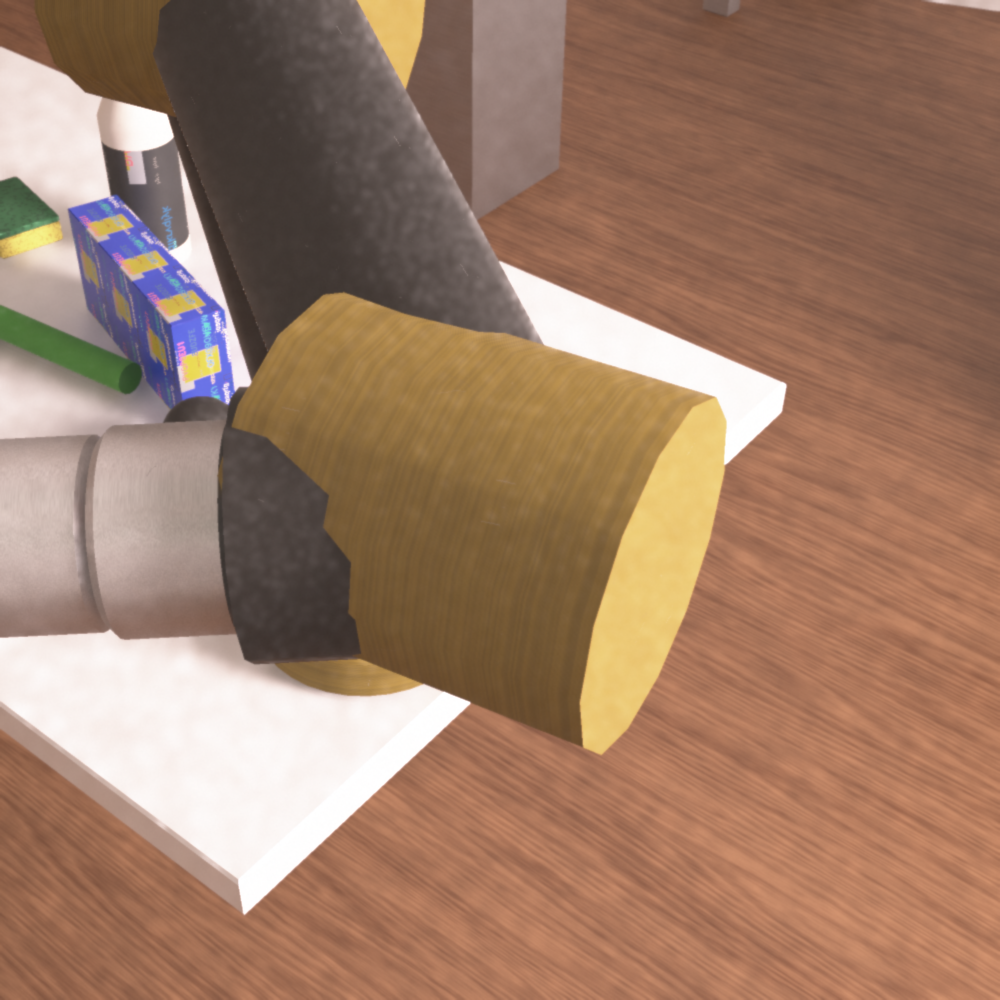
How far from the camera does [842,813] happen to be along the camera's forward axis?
69.39 inches

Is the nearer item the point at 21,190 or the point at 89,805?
the point at 21,190

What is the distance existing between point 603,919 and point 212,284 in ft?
2.777

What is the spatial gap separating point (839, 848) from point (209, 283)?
0.996m

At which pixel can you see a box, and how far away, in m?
(151, 304), 1.036 m

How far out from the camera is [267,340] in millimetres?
484

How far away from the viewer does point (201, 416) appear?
1.001 meters

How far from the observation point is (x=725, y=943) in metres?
1.627

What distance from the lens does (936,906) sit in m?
1.667

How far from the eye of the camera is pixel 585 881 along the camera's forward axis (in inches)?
66.33

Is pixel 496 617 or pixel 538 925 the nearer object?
pixel 496 617

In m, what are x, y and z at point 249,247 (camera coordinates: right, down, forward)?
(-0.083, -0.084, 0.493)

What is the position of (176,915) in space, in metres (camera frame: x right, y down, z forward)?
(-0.358, 0.460, 1.643)

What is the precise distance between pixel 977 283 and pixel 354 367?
2435 millimetres

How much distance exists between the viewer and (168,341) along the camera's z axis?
3.389ft

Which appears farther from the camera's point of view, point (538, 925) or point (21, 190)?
point (538, 925)

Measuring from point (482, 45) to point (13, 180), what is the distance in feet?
4.685

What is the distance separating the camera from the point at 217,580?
1.378ft
